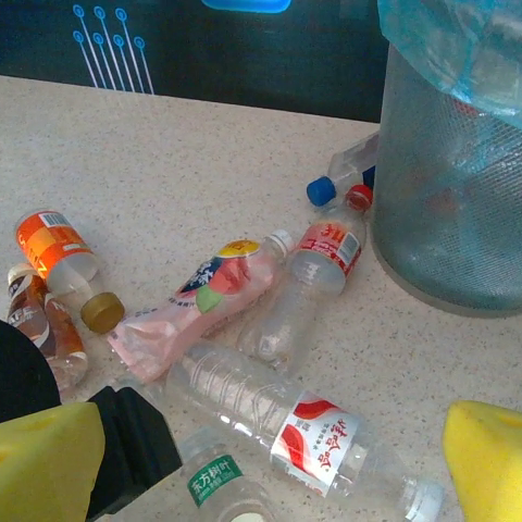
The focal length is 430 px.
approach-axis distance from the gripper tips to the red-white label at [315, 435] (cm):
15
approach-axis distance from the gripper tips to the pink bottle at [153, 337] (cm):
23
the pink bottle left or right of hand:
left
lateral move to align with the red-white label at [315, 435] (cm; positive means right):
3
